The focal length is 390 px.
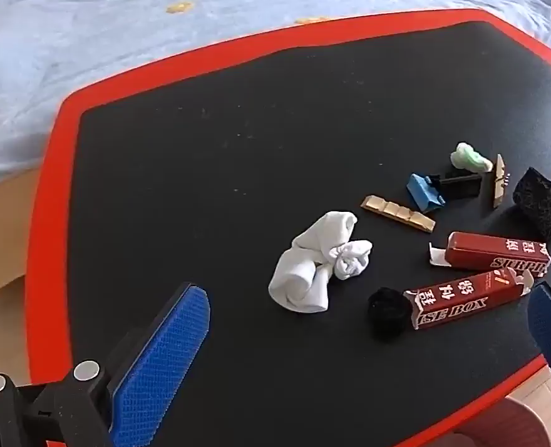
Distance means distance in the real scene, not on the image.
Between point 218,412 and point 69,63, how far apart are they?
0.76m

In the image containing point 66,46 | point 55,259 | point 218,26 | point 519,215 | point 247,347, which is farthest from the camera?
point 66,46

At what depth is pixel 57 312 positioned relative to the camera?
0.27 m

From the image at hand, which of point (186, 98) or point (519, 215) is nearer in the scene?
point (519, 215)

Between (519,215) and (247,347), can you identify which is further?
(519,215)

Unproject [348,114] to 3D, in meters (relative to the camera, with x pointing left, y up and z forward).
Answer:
(-0.072, 0.110, 0.374)

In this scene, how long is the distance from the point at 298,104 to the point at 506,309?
0.931 feet

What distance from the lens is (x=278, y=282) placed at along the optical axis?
238mm

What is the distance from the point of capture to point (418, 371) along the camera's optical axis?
0.22m

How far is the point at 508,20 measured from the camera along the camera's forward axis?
0.63 metres

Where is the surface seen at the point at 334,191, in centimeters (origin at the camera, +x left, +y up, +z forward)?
(-4.8, 2.6, 31.3)

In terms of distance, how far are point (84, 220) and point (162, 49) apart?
17.05 inches

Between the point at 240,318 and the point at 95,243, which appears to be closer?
the point at 240,318

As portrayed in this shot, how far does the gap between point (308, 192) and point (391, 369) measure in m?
0.16

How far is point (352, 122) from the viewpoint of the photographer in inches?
14.40

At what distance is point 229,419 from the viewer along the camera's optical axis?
0.21m

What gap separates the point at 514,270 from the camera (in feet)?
0.79

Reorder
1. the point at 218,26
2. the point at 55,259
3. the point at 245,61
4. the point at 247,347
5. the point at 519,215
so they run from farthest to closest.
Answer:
the point at 218,26 → the point at 245,61 → the point at 55,259 → the point at 519,215 → the point at 247,347

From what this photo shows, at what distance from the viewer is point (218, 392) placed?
0.23 m

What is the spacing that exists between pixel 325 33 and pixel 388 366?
0.45 metres

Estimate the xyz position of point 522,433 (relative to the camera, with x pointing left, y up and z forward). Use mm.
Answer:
(-319, -313, 402)

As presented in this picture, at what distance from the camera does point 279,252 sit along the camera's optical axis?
284 mm

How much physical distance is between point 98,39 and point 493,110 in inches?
31.95
